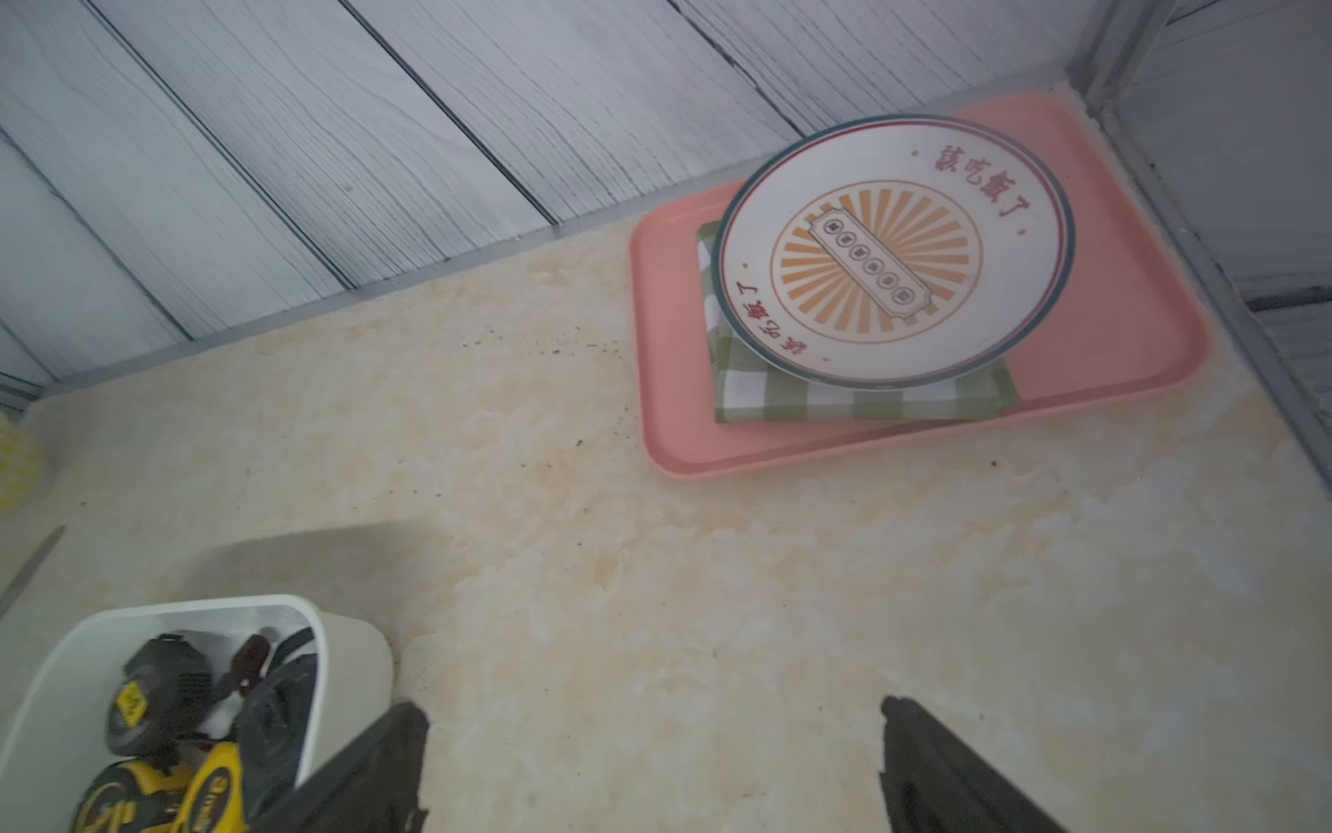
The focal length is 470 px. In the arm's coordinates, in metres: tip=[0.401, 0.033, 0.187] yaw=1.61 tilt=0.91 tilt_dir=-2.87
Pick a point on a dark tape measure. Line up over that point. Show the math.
Dark tape measure: pixel (132, 800)
Going straight down, the gripper lands at: (753, 681)
Gap right in the image ≈ -0.396 m
Gap up in the image ≈ -0.069 m
Image right, in the arm's axes = (cos(yaw), sin(yaw)) = (cos(1.61), sin(1.61)) = (-0.039, 0.999)
Image up, in the arm's axes = (-sin(yaw), cos(yaw)) = (-0.999, -0.039)
Move = gap right · image right + gap up · image up = -0.396 · (-0.039, 0.999) + (-0.069) · (-0.999, -0.039) = (0.084, -0.393) m
Goal = tip + move = (0.401, 0.033) + (0.084, -0.393) = (0.485, -0.360) m
Length of the move = √(0.084² + (-0.393)²) = 0.402 m
Lined up before moving (within 0.02 m)? 0.402 ≥ 0.02, so no
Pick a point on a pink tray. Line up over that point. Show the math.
Pink tray: pixel (1121, 342)
Going straight down, the gripper lands at: (753, 681)
Gap right in the image ≈ 0.212 m
Gap up in the image ≈ 0.160 m
Image right, in the arm's axes = (cos(yaw), sin(yaw)) = (cos(1.61), sin(1.61)) = (-0.039, 0.999)
Image up, in the arm's axes = (-sin(yaw), cos(yaw)) = (-0.999, -0.039)
Move = gap right · image right + gap up · image up = 0.212 · (-0.039, 0.999) + 0.160 · (-0.999, -0.039) = (-0.168, 0.206) m
Goal = tip + move = (0.401, 0.033) + (-0.168, 0.206) = (0.233, 0.239) m
Length of the move = √((-0.168)² + 0.206²) = 0.266 m
Lined up before moving (within 0.02 m)? 0.266 ≥ 0.02, so no
